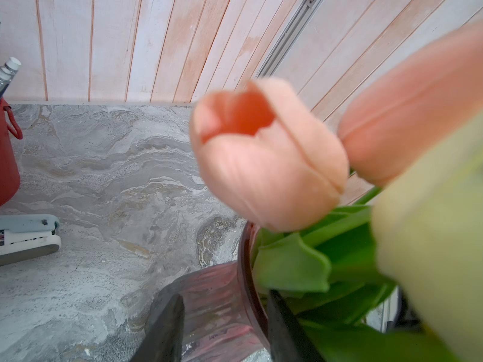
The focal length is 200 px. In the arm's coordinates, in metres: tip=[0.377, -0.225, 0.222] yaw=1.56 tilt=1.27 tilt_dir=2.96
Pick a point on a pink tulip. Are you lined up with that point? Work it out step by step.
Pink tulip: pixel (392, 112)
Spot straight below the gripper: (137, 354)
Gap right in the picture ≈ 0.000 m
Gap up in the picture ≈ 0.018 m
Picture right, in the arm's axes = (cos(yaw), sin(yaw)) = (cos(1.56), sin(1.56)) = (0.011, 1.000)
Picture up, in the arm's axes = (-sin(yaw), cos(yaw)) = (-1.000, 0.011)
Move = gap right × picture right + gap up × picture up = 0.000 × (0.011, 1.000) + 0.018 × (-1.000, 0.011) = (-0.018, 0.000) m
Goal = tip + move = (0.377, -0.225) + (-0.018, 0.000) = (0.359, -0.225) m
Distance to move = √((-0.018)² + 0.000²) = 0.018 m
Lined up (within 0.02 m)? 0.018 < 0.02, so yes
